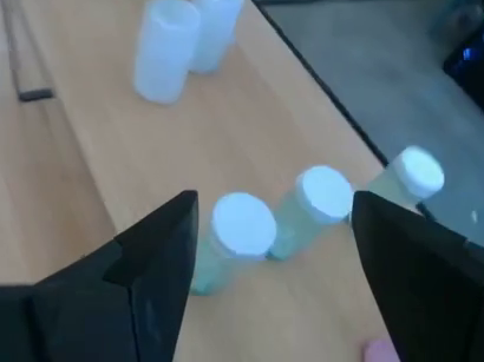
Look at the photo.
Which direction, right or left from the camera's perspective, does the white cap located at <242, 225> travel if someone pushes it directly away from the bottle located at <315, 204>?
Left
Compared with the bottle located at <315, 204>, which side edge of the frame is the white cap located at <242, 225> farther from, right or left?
Right
